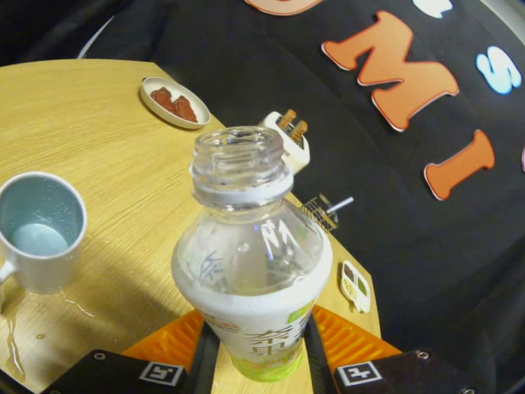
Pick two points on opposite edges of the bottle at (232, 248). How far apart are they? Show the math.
Physical size ≈ 6.0 cm
Edges: (180, 237), (331, 269)
Size in the image = √((331 - 180)² + (269 - 237)²) = 154 px
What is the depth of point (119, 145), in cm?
35.4
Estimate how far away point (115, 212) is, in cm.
27.0
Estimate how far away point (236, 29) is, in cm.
54.0
